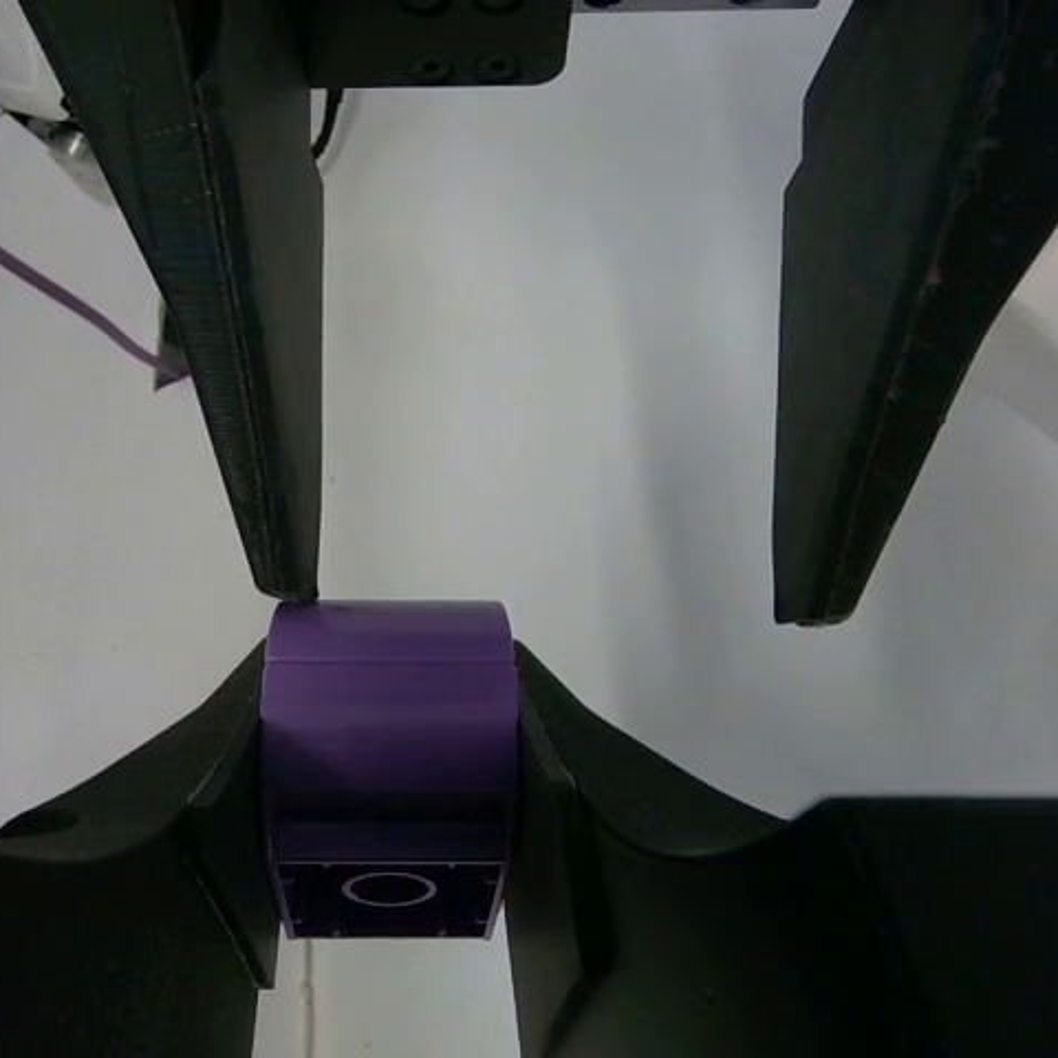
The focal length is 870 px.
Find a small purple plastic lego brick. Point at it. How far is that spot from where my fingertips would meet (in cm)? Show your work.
Where the fingertips would meet: at (389, 666), depth ≈ 14.9 cm
Small purple plastic lego brick: at (386, 695), depth ≈ 10.9 cm
Forward = object depth - fingertip depth = 10.9 - 14.9 = -4.0 cm
Right of the fingertips ≈ 0.0 cm
Down from the fingertips ≈ -0.2 cm
Straight-line distance = sqrt(forward^2 + right^2 + down^2) = sqrt((-4.0)^2 + 0.0^2 + (-0.2)^2) = 4.0 cm
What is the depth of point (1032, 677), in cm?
27.6
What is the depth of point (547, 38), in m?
0.12
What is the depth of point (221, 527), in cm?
50.8
